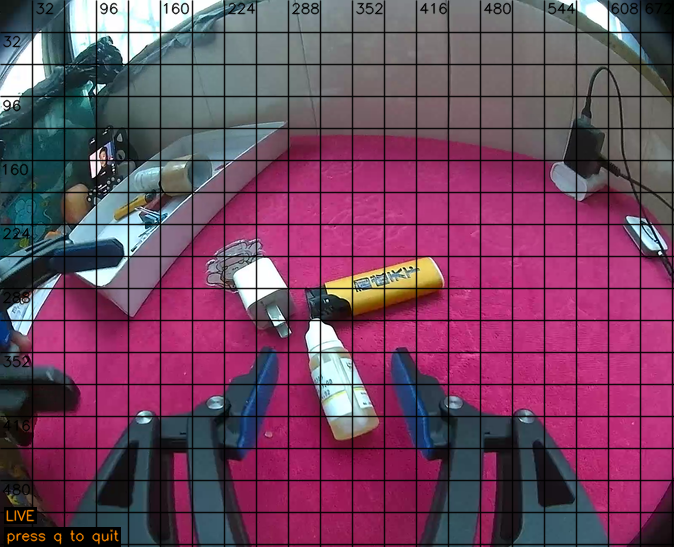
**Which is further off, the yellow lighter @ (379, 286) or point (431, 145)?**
Point (431, 145)

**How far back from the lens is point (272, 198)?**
24.1 centimeters

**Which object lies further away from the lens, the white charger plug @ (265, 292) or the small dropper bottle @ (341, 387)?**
The white charger plug

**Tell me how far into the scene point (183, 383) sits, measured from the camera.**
12.9 centimeters

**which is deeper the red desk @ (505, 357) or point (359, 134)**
Point (359, 134)

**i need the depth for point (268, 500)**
8.6 centimeters

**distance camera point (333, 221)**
20.5 centimeters

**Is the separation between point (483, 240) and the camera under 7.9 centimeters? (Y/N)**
N

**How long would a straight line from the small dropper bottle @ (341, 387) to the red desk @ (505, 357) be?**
9.1 centimeters

